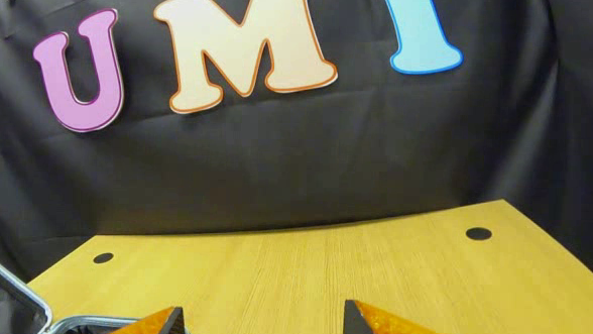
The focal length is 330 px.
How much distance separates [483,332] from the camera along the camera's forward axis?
333 mm

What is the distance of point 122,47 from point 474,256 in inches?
34.66

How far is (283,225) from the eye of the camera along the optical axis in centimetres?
73.0

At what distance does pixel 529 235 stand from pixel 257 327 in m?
0.566

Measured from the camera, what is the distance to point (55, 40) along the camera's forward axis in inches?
22.76

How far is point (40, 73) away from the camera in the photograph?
1.969ft

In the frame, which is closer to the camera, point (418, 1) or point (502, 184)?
point (418, 1)

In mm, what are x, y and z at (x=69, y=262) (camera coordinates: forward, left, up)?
(612, 549, -269)

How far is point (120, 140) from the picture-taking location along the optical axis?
656 mm

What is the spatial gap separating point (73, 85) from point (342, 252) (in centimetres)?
75.0

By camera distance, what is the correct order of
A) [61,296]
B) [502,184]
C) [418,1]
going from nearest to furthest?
[61,296]
[418,1]
[502,184]

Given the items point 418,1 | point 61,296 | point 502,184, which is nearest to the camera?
point 61,296

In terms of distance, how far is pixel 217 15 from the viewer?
609 millimetres

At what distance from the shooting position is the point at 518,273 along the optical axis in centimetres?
43.0

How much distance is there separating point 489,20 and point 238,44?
0.627 metres

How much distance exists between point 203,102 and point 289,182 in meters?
0.270

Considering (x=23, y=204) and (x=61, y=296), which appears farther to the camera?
(x=23, y=204)

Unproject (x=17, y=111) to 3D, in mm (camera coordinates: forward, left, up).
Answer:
(615, 744, 178)

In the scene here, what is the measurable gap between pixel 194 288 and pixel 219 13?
63.4 centimetres

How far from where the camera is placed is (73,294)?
0.490 m

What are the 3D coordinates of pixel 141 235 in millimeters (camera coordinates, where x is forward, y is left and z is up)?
(741, 394, -201)

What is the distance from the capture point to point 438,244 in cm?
58.0

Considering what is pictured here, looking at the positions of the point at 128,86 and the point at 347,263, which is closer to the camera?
the point at 347,263
